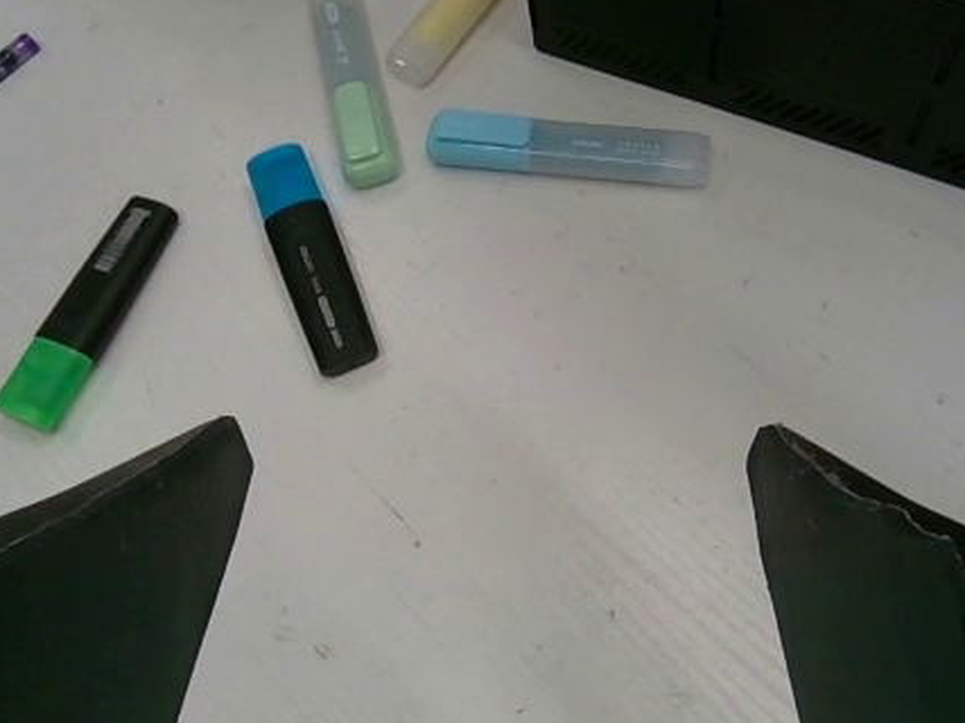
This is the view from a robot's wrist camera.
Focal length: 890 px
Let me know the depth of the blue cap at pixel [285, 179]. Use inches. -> 14.4 inches
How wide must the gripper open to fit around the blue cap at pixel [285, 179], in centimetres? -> 2.4 centimetres
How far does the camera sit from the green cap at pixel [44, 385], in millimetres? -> 341 millimetres
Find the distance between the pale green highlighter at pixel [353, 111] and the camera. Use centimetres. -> 37.8 centimetres
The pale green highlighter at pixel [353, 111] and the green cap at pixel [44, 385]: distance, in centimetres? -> 16.6 centimetres
